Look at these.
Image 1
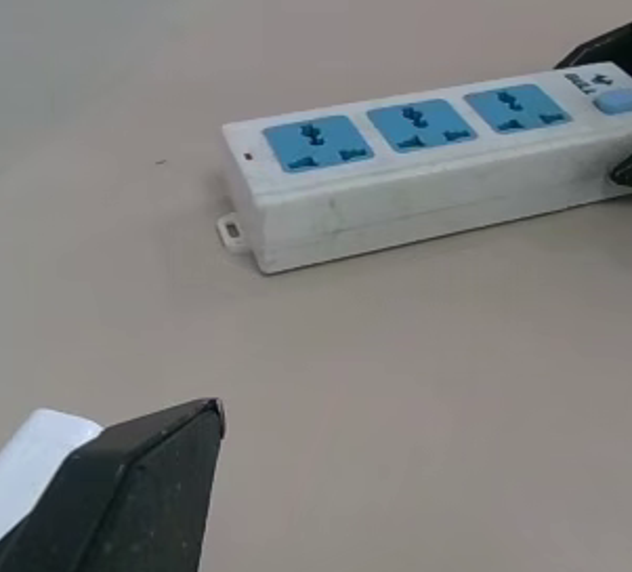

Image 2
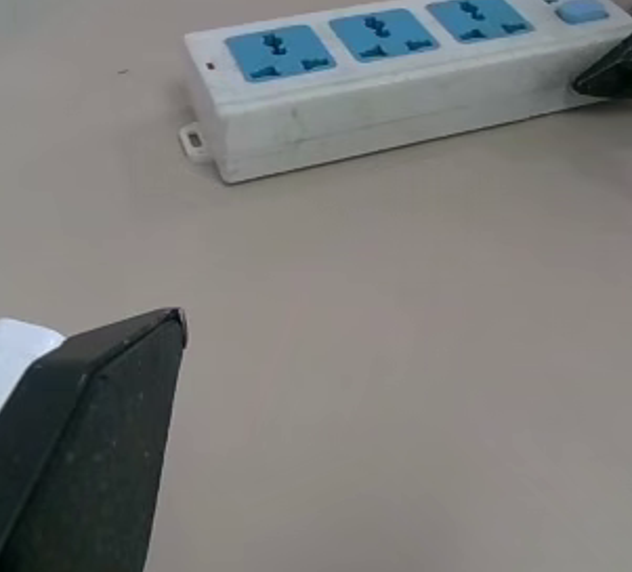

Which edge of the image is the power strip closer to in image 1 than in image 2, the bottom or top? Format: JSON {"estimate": "bottom"}
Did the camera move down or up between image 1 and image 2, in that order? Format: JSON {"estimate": "down"}
